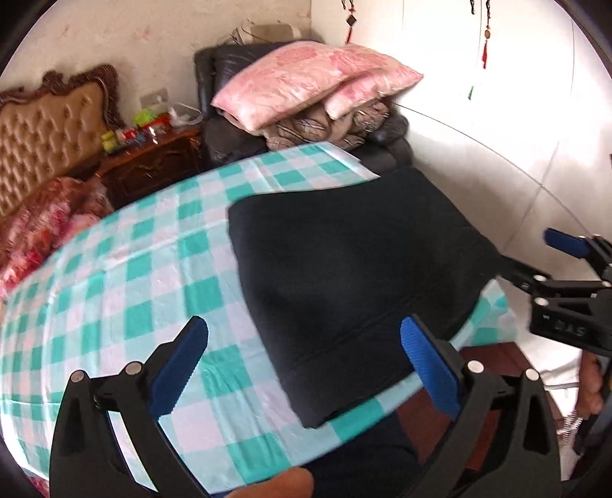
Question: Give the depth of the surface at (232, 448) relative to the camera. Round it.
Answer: About 8 in.

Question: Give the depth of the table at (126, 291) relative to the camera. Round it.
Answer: About 13 in.

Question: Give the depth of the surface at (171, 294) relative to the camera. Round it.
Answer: About 13 in.

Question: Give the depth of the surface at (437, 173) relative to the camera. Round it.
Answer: About 39 in.

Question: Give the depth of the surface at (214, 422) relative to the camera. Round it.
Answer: About 8 in.

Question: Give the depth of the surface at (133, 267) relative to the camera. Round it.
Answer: About 14 in.

